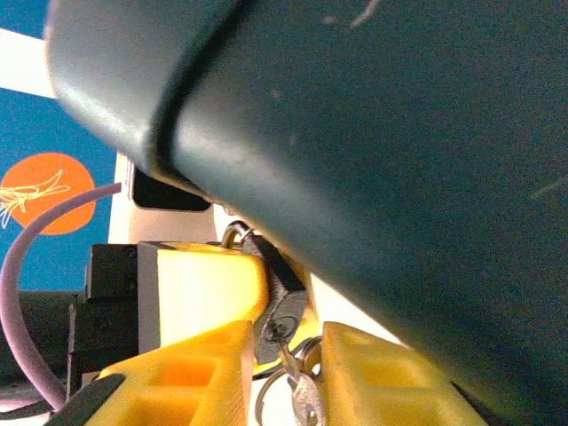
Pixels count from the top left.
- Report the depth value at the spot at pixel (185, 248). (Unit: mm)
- Estimated at 119 mm.
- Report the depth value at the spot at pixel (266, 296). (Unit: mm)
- Estimated at 102 mm.
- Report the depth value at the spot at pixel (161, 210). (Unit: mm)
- Estimated at 175 mm.
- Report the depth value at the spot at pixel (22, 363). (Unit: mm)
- Estimated at 148 mm.
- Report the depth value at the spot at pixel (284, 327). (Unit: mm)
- Estimated at 108 mm.
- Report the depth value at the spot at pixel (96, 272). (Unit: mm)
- Estimated at 148 mm.
